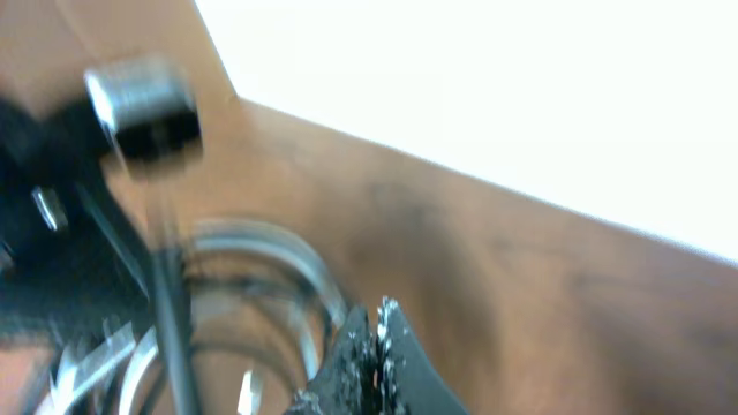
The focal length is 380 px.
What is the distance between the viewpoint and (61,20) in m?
0.616

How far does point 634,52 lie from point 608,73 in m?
0.026

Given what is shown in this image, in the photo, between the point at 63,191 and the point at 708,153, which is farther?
the point at 708,153

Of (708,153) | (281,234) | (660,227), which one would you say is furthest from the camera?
(281,234)

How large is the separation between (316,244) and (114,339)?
36.3 centimetres

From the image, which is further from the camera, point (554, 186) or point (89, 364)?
point (554, 186)

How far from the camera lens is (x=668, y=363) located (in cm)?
31.8

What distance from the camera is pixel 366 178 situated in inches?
22.70

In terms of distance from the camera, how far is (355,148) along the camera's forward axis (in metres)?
0.642

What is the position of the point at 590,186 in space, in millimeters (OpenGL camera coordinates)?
(255, 22, -421)

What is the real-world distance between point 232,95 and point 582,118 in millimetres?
759

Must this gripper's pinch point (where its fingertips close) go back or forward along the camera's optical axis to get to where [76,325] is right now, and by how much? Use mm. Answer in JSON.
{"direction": "forward", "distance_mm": 36}

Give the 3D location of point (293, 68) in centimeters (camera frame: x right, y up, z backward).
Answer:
(-13.2, 25.1, -68.2)

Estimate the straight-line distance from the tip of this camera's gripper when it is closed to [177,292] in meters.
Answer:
0.092

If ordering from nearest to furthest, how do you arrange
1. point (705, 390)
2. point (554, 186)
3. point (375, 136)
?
point (705, 390) < point (554, 186) < point (375, 136)

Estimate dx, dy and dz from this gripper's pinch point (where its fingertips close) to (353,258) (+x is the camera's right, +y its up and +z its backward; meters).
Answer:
(-0.015, -0.031, -0.374)

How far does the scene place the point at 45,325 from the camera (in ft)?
0.417

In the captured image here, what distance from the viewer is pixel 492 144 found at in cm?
47.8

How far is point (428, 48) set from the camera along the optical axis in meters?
0.453

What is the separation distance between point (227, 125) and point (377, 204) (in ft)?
1.463

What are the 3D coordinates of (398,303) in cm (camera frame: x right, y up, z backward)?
(3.6, -10.7, -41.0)

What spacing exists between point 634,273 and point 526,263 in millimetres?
104

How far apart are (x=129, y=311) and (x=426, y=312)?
12.11 inches

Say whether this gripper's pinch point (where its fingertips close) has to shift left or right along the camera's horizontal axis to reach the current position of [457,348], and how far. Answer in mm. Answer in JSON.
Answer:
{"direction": "right", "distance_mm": 89}

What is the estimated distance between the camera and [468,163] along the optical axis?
1.731 ft

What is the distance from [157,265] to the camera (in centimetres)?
14.9
